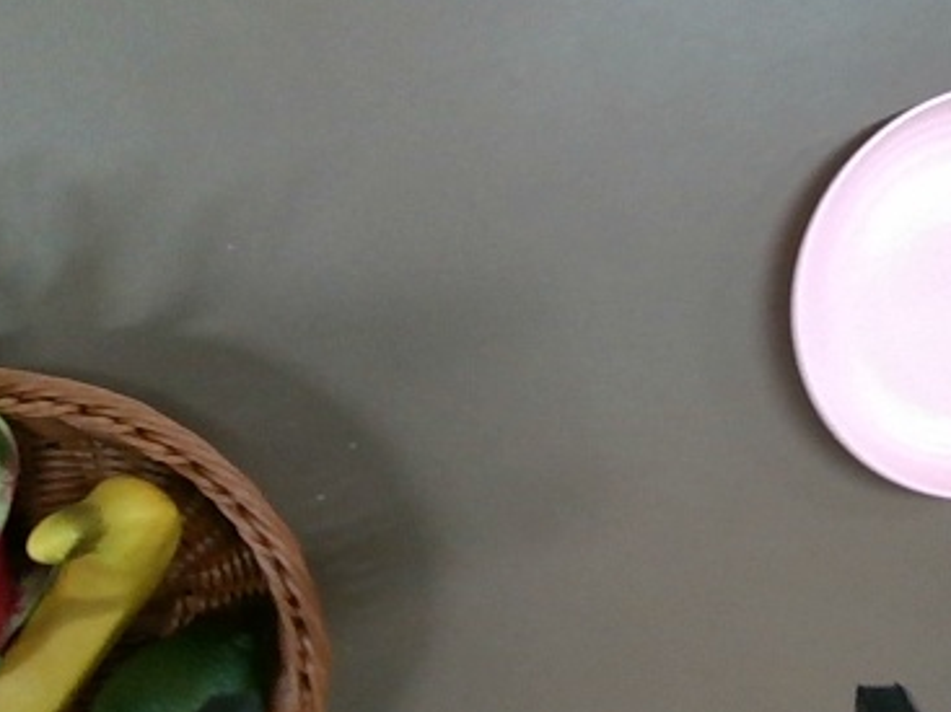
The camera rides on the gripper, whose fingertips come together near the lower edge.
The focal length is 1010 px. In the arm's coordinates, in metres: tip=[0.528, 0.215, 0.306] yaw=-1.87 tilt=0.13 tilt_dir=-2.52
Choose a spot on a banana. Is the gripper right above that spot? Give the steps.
Banana: at (60, 622)
Going straight down, the gripper lands at: (529, 344)
Gap right in the image ≈ -0.196 m
Gap up in the image ≈ -0.099 m
Image right, in the arm's axes = (cos(yaw), sin(yaw)) = (cos(-1.87), sin(-1.87)) = (-0.295, -0.956)
Image up, in the arm's axes = (-sin(yaw), cos(yaw)) = (0.956, -0.295)
Move = gap right * image right + gap up * image up = -0.196 * (-0.295, -0.956) + (-0.099) * (0.956, -0.295) = (-0.037, 0.217) m
Goal = tip + move = (0.528, 0.215) + (-0.037, 0.217) = (0.491, 0.432) m
Distance to move = sqrt((-0.037)^2 + 0.217^2) = 0.220 m
Lined up (within 0.02 m)? 0.220 >= 0.02, so no
